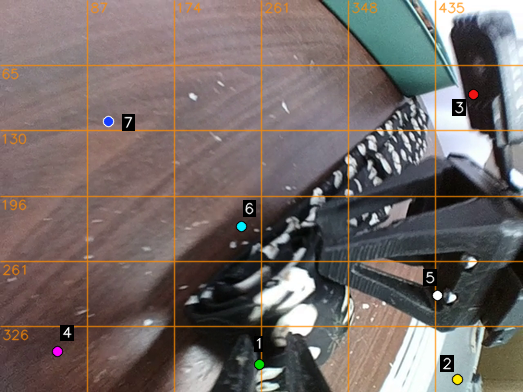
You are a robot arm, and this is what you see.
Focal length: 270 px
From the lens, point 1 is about 71 millimeters away.
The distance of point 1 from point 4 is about 77 millimeters.
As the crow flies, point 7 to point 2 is 635 millimeters.
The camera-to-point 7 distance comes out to 101 millimeters.
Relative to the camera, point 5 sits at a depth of 108 millimeters.
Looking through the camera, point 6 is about 137 millimeters away.
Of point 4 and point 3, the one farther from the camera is point 3.
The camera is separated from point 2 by 371 millimeters.
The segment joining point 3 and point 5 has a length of 94 millimeters.
